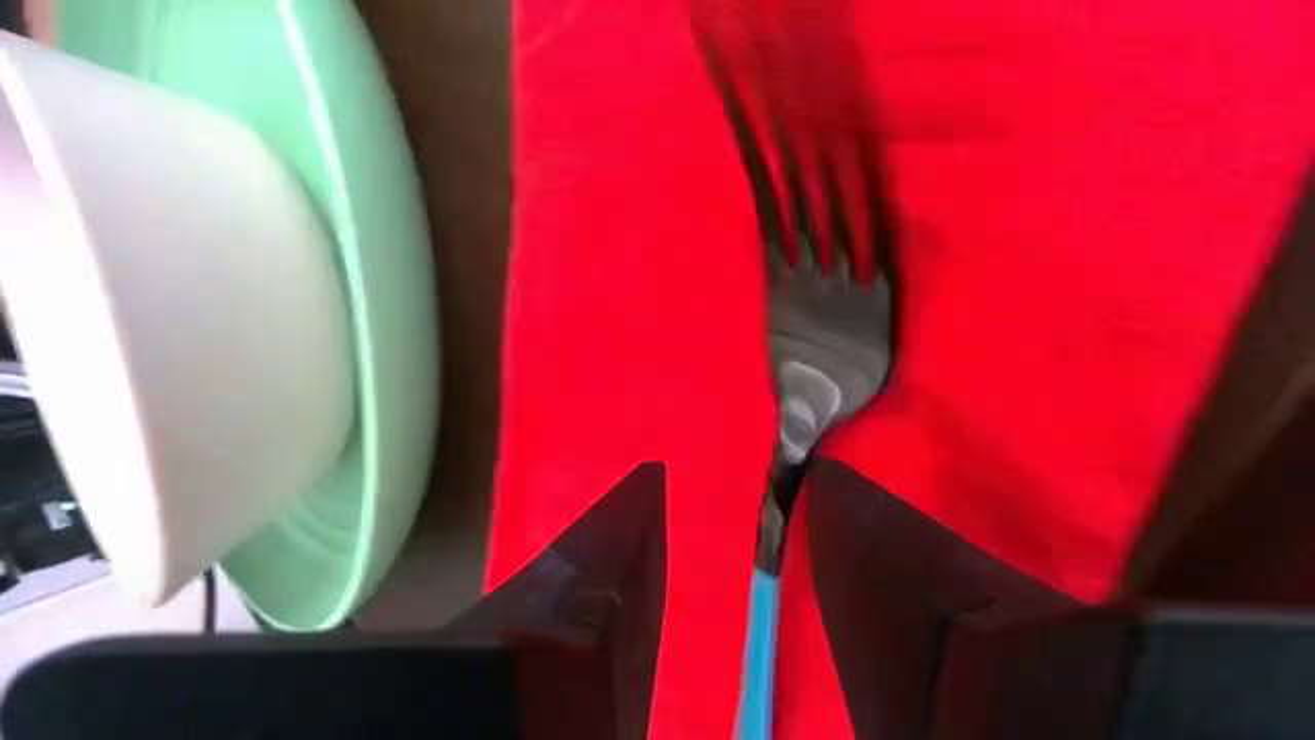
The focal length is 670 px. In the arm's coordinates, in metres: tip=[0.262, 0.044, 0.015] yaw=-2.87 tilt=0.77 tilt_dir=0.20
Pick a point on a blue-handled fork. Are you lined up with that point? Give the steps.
Blue-handled fork: at (808, 412)
Spot straight below the gripper: (784, 457)
Offset right in the image ≈ 0.005 m
Offset up in the image ≈ 0.011 m
Image right, in the arm's axes = (cos(yaw), sin(yaw)) = (cos(-2.87), sin(-2.87)) = (-0.963, -0.268)
Image up, in the arm's axes = (-sin(yaw), cos(yaw)) = (0.268, -0.963)
Move = offset right × image right + offset up × image up = 0.005 × (-0.963, -0.268) + 0.011 × (0.268, -0.963) = (-0.002, -0.012) m
New position = tip + move = (0.262, 0.044) + (-0.002, -0.012) = (0.260, 0.032) m
Length of the move = √((-0.002)² + (-0.012)²) = 0.012 m
Lined up (within 0.02 m)? 0.012 < 0.02, so yes
